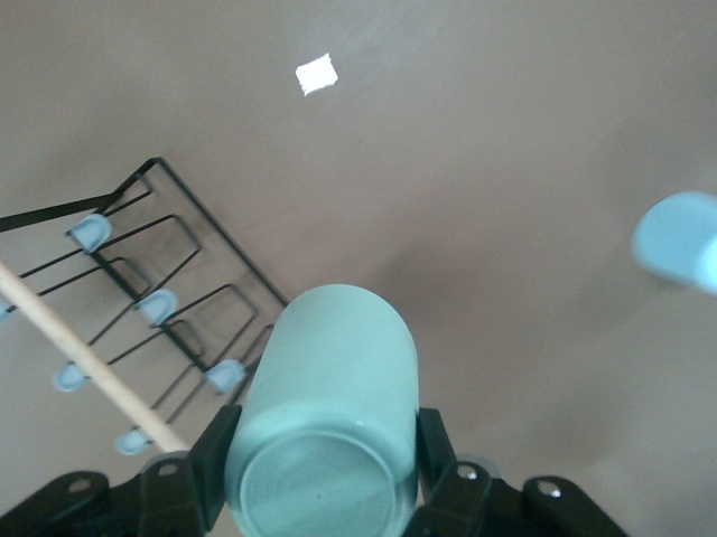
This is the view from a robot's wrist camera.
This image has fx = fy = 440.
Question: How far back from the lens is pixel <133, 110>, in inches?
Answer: 16.2 inches

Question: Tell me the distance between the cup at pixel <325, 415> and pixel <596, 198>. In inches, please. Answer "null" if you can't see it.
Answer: 14.9 inches

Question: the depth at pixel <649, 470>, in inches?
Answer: 19.3 inches

